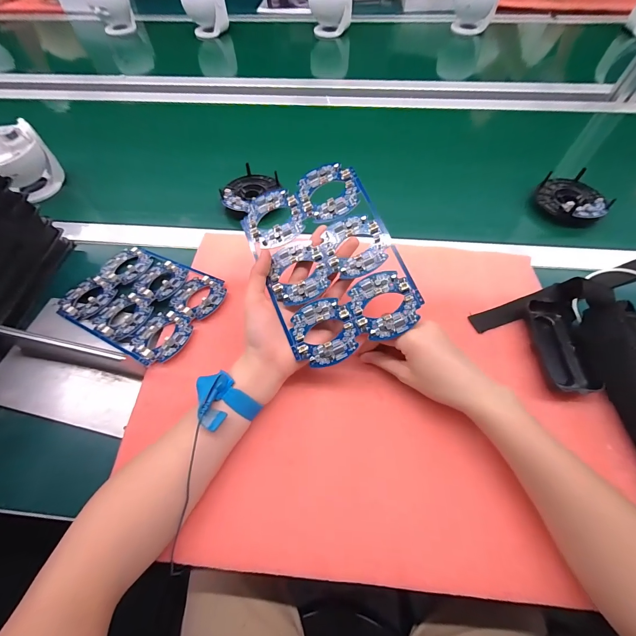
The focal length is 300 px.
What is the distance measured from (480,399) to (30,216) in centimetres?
59.3

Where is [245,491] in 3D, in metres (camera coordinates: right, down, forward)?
(-0.069, 0.164, 0.281)

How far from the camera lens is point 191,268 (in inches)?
16.54

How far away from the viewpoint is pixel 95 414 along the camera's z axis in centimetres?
32.8

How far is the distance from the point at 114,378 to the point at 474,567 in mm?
410

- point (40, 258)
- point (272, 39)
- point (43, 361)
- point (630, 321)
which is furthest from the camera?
point (272, 39)

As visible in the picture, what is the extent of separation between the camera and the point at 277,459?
293 millimetres

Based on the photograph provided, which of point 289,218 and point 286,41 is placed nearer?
point 289,218

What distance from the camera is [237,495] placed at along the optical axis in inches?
10.98

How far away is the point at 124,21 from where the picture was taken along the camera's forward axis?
0.901 metres

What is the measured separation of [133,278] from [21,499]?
0.870 ft

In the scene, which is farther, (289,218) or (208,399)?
(289,218)

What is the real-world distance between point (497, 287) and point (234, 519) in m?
0.397

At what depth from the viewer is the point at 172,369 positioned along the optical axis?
33.7cm

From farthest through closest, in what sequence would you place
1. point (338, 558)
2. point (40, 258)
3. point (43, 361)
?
point (40, 258) > point (43, 361) > point (338, 558)

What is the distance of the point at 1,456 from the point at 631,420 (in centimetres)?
63.5

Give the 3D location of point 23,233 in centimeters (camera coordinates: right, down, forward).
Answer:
(-39.1, -11.2, 39.4)

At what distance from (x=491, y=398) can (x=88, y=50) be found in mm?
1652

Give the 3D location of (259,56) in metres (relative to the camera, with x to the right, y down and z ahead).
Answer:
(-0.223, -0.998, 1.134)

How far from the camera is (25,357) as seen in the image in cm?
36.0

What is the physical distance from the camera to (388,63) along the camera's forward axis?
1.049m

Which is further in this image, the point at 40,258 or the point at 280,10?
the point at 280,10

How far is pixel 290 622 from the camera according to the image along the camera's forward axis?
1.359 feet
